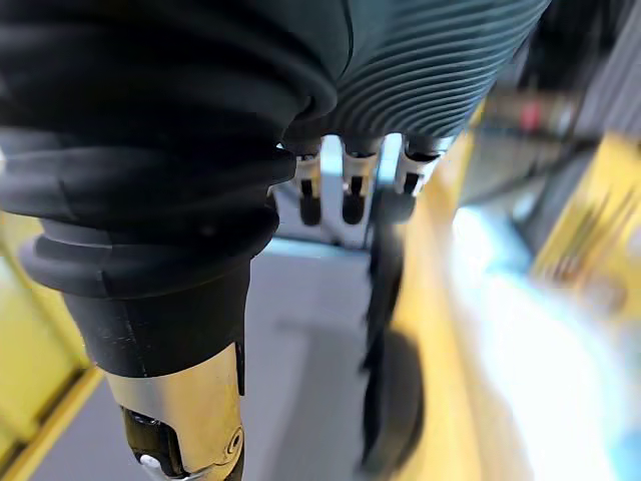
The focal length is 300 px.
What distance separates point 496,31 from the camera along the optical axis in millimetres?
67

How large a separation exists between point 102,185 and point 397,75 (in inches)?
2.77

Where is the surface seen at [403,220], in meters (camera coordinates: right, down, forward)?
(0.053, -0.019, 0.180)

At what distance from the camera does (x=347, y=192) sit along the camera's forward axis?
6.63 inches

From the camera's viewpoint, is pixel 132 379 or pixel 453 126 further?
pixel 453 126

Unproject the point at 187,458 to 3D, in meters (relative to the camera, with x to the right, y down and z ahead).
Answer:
(-0.036, 0.058, 0.085)

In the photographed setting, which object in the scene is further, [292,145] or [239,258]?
[292,145]

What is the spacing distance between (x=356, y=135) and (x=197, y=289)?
7.2 centimetres

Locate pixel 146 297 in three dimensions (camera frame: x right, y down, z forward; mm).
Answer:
(-34, 9, 61)

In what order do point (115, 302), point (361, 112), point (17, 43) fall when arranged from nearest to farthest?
point (17, 43), point (115, 302), point (361, 112)

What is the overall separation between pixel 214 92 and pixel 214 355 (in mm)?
63

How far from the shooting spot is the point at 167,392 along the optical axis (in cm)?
7.7

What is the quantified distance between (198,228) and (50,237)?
0.027 metres

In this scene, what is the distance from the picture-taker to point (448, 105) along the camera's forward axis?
3.55 inches

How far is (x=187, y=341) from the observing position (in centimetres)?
7.2

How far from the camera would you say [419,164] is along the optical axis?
140 millimetres

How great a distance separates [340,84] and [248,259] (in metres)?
0.048

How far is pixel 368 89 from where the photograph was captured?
0.080m

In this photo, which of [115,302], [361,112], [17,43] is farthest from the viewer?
[361,112]

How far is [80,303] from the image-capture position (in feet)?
0.205

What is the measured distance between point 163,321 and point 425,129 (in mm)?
97

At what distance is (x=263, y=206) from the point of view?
0.071 metres
